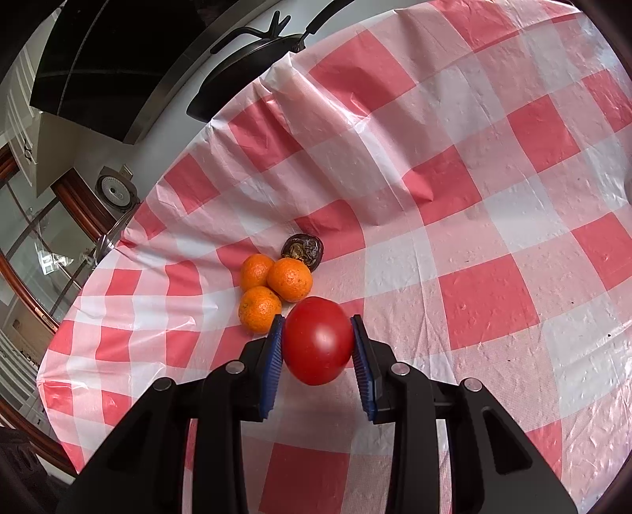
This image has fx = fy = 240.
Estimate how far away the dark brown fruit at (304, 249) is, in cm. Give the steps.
Actual size ≈ 3.9 cm
Edge pixels: (286, 240), (321, 258)
Size in the image = √((321 - 286)² + (258 - 240)²) = 39 px
Depth = focal length × actual size / size in the image = 240 × 3.9 / 39 = 24.0 cm
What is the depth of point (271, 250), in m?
0.263
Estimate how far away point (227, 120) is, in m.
0.171
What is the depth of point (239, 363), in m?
0.078
